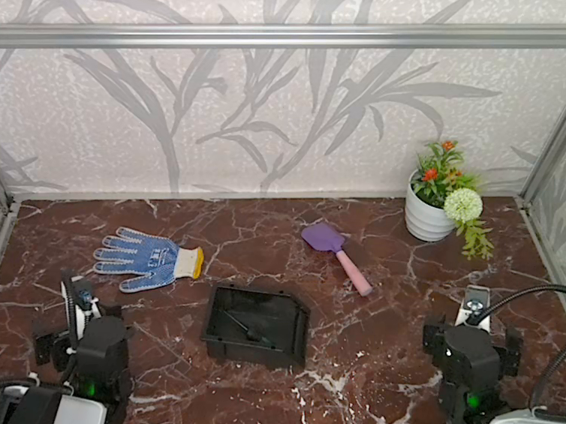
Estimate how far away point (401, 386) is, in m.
0.951
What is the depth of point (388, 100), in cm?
110.0
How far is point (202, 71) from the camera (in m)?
1.042
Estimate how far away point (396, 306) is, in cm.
105.9
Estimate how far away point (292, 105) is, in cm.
110.9
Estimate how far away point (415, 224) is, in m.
1.124
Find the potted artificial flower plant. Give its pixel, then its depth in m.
(446, 199), 1.038 m
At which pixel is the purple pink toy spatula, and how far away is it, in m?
(319, 234), 1.169 m
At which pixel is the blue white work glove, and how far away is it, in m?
(152, 262), 1.117 m
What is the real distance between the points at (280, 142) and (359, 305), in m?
0.382
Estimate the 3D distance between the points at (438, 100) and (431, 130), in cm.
7.5
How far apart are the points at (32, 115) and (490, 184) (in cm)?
100.8
